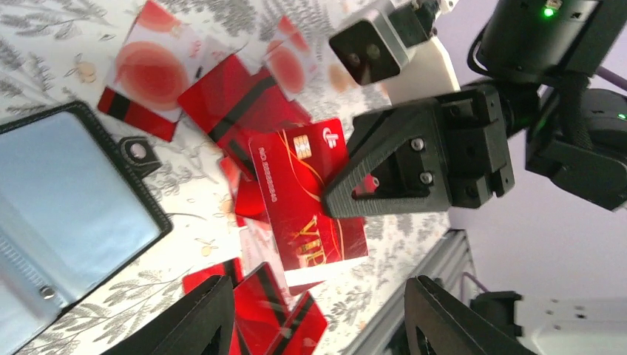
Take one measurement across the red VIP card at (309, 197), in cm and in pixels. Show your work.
Actual size ≈ 8.3 cm
Endpoints: (293, 128), (328, 277)
Size in the image = sqrt((328 - 293)^2 + (277 - 128)^2) = 153 px
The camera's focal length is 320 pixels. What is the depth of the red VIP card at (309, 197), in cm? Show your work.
Depth = focal length * actual size / size in the image = 320 * 8.3 / 153 = 17.4 cm
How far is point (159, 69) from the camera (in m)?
0.25
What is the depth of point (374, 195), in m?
0.19
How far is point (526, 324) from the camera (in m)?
0.38
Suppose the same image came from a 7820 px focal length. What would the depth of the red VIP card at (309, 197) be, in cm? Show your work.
Depth = focal length * actual size / size in the image = 7820 * 8.3 / 153 = 424.2 cm
